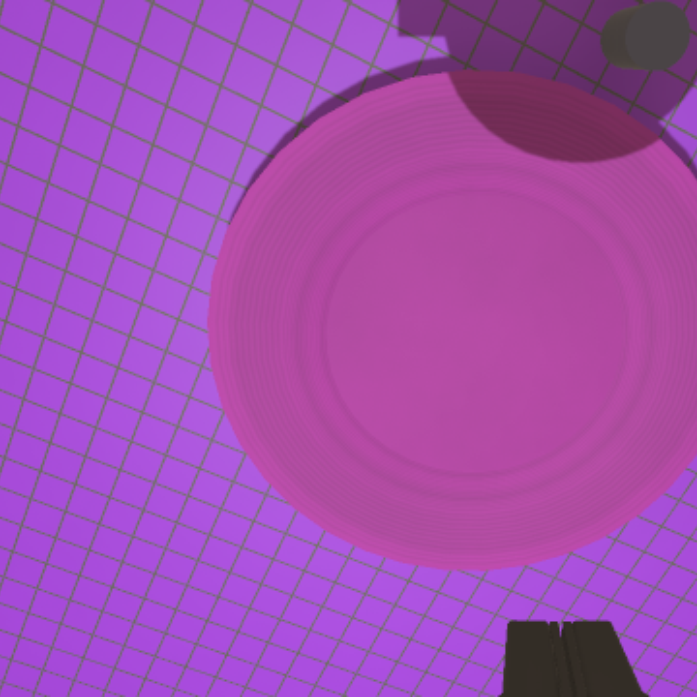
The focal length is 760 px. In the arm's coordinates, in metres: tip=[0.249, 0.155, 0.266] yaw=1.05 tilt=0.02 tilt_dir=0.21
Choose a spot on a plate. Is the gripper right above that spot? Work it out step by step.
Plate: at (473, 320)
Where the gripper would land: (487, 296)
Error right in the picture ≈ -0.007 m
Error up in the picture ≈ -0.012 m
Picture right, in the arm's axes = (cos(yaw), sin(yaw)) = (cos(1.05), sin(1.05)) = (0.498, 0.867)
Picture up, in the arm's axes = (-sin(yaw), cos(yaw)) = (-0.867, 0.498)
Move = error right × picture right + error up × picture up = -0.007 × (0.498, 0.867) + (-0.012) × (-0.867, 0.498) = (0.007, -0.012) m
Target = tip + move = (0.249, 0.155) + (0.007, -0.012) = (0.256, 0.143) m
Length of the move = √(0.007² + (-0.012)²) = 0.014 m
Lined up (within 0.02 m)? 0.014 < 0.02, so yes
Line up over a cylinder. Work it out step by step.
Cylinder: at (645, 35)
Where the gripper would land: (487, 296)
Error right in the picture ≈ 0.052 m
Error up in the picture ≈ 0.113 m
Picture right, in the arm's axes = (cos(yaw), sin(yaw)) = (cos(1.05), sin(1.05)) = (0.498, 0.867)
Picture up, in the arm's axes = (-sin(yaw), cos(yaw)) = (-0.867, 0.498)
Move = error right × picture right + error up × picture up = 0.052 × (0.498, 0.867) + 0.113 × (-0.867, 0.498) = (-0.072, 0.101) m
Target = tip + move = (0.249, 0.155) + (-0.072, 0.101) = (0.177, 0.256) m
Length of the move = √((-0.072)² + 0.101²) = 0.124 m
Already lined up (within 0.02 m)? 0.124 ≥ 0.02, so no
